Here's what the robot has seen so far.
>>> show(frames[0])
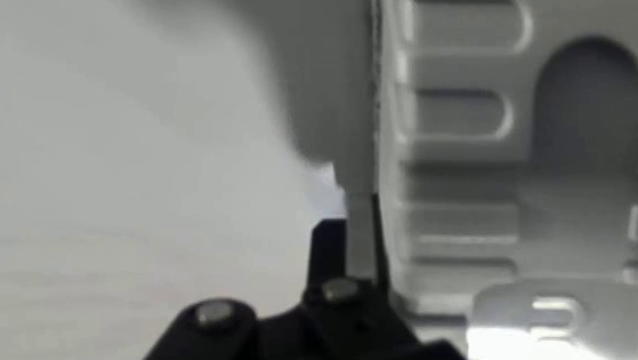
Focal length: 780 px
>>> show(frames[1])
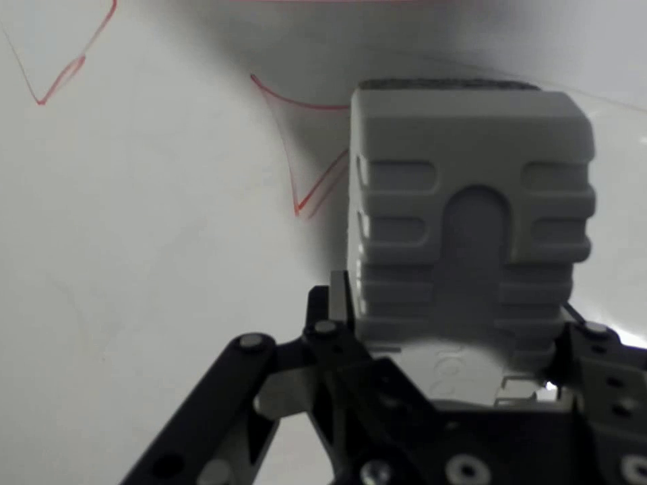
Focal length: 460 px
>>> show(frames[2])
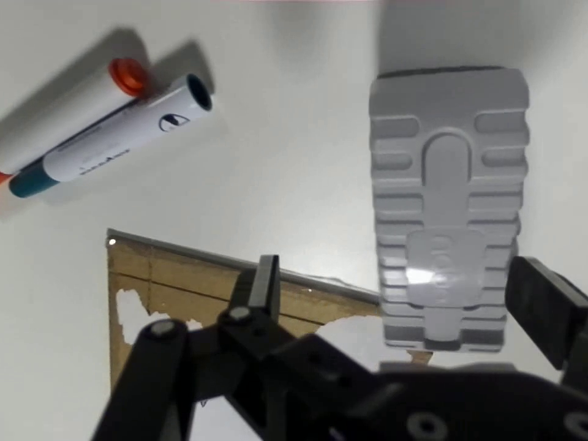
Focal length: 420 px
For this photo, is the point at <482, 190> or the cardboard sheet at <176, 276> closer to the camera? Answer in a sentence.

Comparing the point at <482, 190> and the cardboard sheet at <176, 276>, the smaller distance from the camera belongs to the point at <482, 190>.

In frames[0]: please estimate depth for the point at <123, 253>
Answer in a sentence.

Measured from the camera, the point at <123, 253> is 186 millimeters away.

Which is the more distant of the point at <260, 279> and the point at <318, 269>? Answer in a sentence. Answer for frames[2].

Comparing the point at <260, 279> with the point at <318, 269>, the object at greater depth is the point at <318, 269>.

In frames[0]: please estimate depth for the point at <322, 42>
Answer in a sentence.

The picture puts the point at <322, 42> at a depth of 149 millimeters.

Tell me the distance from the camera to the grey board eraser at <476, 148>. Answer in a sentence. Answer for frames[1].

The z-distance from the camera to the grey board eraser at <476, 148> is 109 millimeters.

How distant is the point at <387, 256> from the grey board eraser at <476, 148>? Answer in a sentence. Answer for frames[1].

The straight-line distance between the grey board eraser at <476, 148> and the point at <387, 256> is 34 millimeters.

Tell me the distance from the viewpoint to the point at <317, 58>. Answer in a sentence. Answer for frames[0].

The distance from the camera to the point at <317, 58> is 152 millimeters.

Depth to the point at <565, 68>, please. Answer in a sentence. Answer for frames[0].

The depth at the point at <565, 68> is 109 millimeters.

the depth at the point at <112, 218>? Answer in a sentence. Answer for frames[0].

Relative to the camera, the point at <112, 218> sits at a depth of 178 millimeters.

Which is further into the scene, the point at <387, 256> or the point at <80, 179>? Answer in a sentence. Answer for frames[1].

Between the point at <387, 256> and the point at <80, 179>, the object deeper in the scene is the point at <80, 179>.

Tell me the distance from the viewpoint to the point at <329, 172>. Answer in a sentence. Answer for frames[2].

The depth at the point at <329, 172> is 212 millimeters.

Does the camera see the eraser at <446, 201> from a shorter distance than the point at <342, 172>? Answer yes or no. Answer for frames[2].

yes

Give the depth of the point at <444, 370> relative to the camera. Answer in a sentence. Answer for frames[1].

The distance from the camera to the point at <444, 370> is 131 millimeters.

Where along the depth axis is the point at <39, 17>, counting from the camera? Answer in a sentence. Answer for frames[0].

The camera is separated from the point at <39, 17> by 144 millimeters.

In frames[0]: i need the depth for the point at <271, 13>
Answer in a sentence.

The point at <271, 13> appears at a camera distance of 144 millimeters.

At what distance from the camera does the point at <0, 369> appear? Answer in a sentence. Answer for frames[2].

The estimated depth of the point at <0, 369> from the camera is 335 millimeters.

